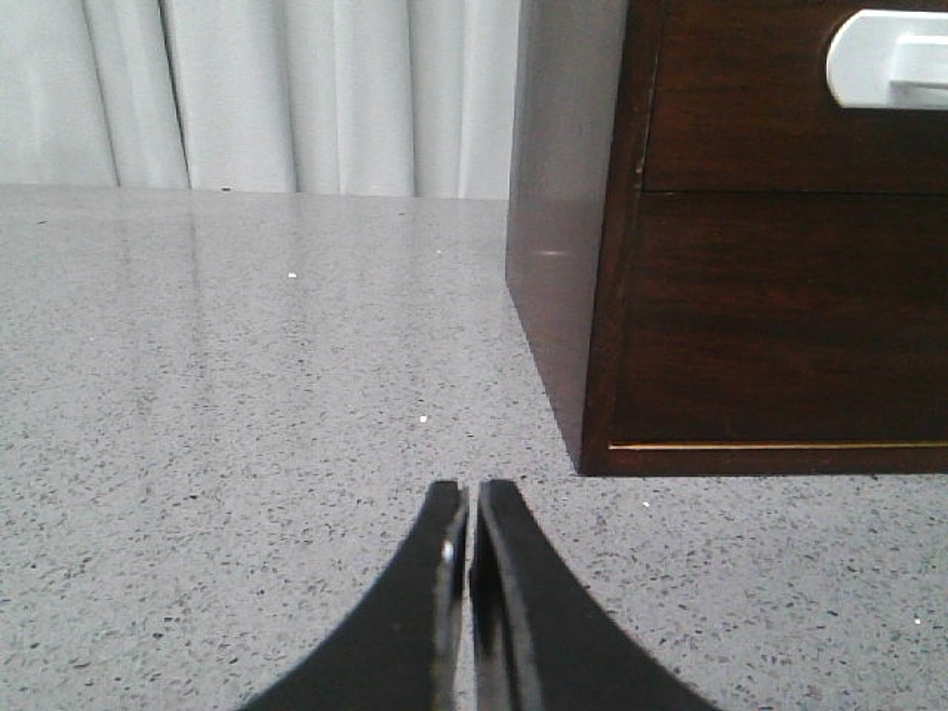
Looking at this photo, what's the depth of the white handle at column 889, row 59?
Answer: 233 millimetres
Tell me whether the white handle at column 889, row 59 is left or right of the end effector.
Answer: Right
